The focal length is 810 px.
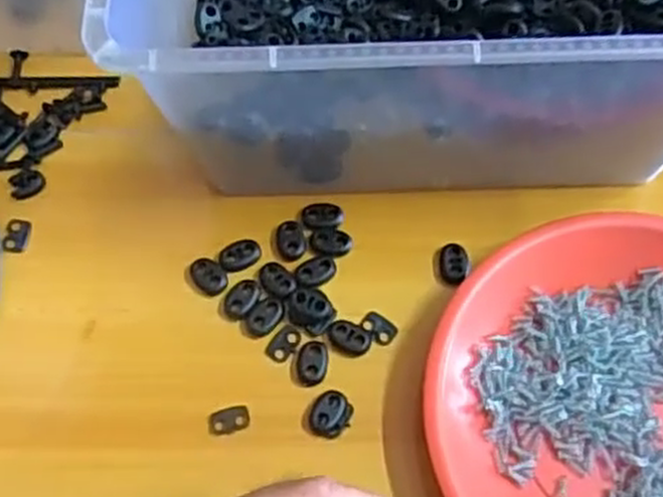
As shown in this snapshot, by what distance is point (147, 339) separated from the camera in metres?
0.41

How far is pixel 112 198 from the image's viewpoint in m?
0.44

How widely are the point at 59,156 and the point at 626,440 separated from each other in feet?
1.07

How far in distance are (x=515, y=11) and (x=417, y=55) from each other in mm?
155

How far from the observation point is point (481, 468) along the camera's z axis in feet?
1.20

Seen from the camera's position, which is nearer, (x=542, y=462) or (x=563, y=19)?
(x=542, y=462)

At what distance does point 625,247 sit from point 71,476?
28.8cm

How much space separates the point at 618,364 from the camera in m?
0.38

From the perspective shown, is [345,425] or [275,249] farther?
[275,249]

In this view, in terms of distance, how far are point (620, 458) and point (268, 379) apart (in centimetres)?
16.9

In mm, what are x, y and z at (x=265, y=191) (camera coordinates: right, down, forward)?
(-36, -31, 437)

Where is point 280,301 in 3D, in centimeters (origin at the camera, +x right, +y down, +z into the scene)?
(-2.6, 2.7, 40.8)

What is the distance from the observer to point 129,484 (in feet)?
1.22

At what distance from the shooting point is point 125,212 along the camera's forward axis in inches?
17.21

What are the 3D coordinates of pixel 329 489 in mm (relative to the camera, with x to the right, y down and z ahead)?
(-1, 79, 266)

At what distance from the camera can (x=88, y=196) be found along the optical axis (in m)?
0.44

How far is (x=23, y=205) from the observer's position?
1.438 ft

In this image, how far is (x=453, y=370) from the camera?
1.240 ft

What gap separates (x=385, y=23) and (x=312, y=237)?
0.14m

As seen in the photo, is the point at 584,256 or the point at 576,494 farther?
the point at 584,256
